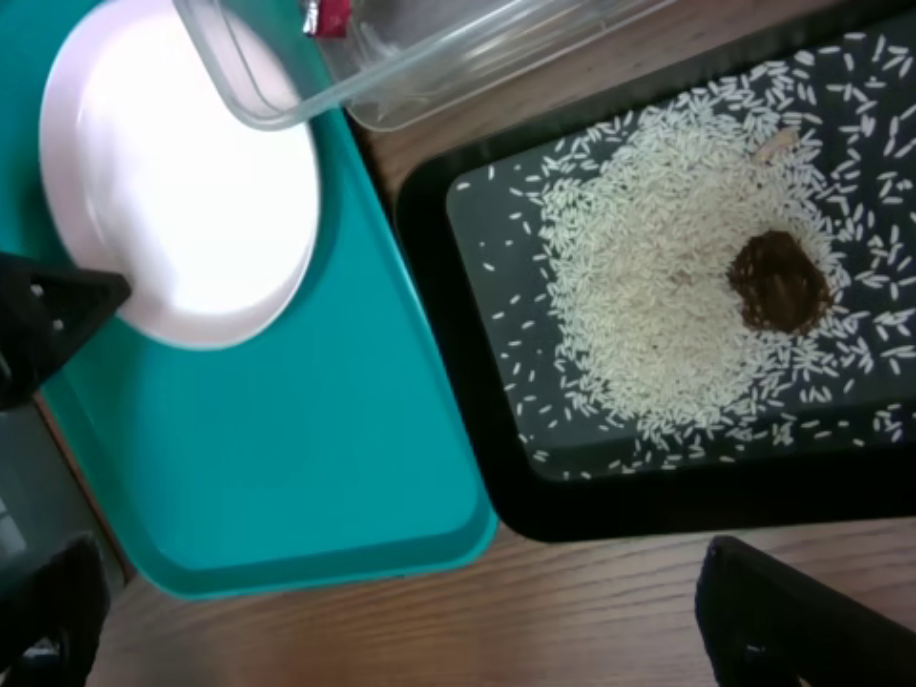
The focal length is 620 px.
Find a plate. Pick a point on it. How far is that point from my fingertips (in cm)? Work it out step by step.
Where the fingertips would meet: at (398, 568), depth ≈ 9.5 cm
Plate: at (182, 189), depth ≈ 35.1 cm
Forward = object depth - fingertip depth = 35.1 - 9.5 = 25.6 cm
Right of the fingertips ≈ -12.3 cm
Down from the fingertips ≈ -12.1 cm
Straight-line distance = sqrt(forward^2 + right^2 + down^2) = sqrt(25.6^2 + (-12.3)^2 + (-12.1)^2) = 30.9 cm
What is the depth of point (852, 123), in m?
0.23
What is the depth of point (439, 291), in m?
0.31
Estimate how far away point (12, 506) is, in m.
0.44
